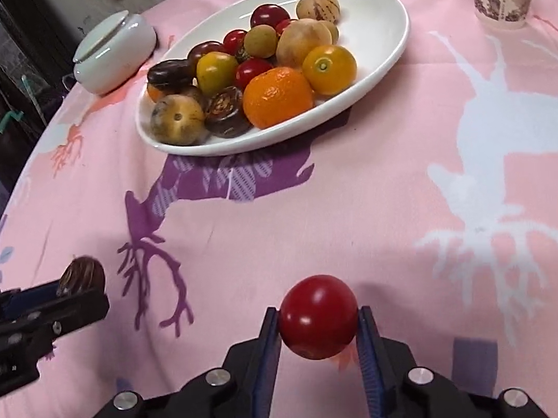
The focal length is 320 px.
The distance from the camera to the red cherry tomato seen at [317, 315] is 0.107 m.
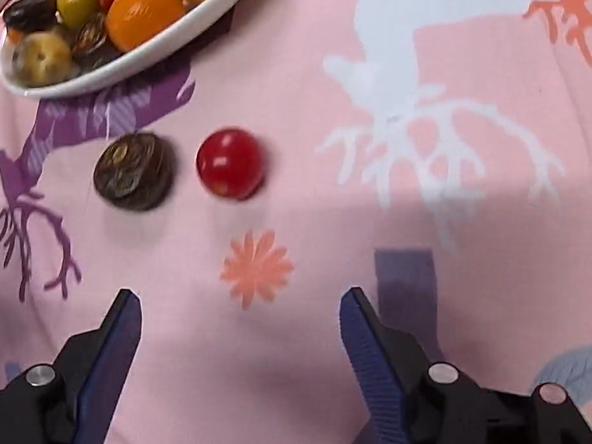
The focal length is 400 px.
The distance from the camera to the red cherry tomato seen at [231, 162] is 0.167 m.
